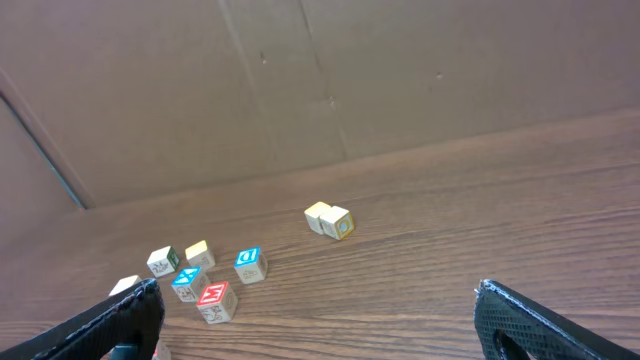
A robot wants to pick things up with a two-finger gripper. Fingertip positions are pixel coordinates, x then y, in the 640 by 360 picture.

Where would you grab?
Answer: [[199, 319], [243, 296]]

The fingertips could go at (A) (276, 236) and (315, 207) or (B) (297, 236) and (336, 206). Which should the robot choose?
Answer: B

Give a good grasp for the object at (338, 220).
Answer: [[332, 241], [356, 221]]

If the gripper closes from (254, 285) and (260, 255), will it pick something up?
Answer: Yes

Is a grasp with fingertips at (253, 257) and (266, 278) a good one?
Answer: Yes

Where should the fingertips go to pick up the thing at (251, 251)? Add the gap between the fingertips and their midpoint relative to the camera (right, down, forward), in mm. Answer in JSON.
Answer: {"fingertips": [[235, 275], [274, 265]], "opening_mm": 53, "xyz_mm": [-79, 117, 412]}

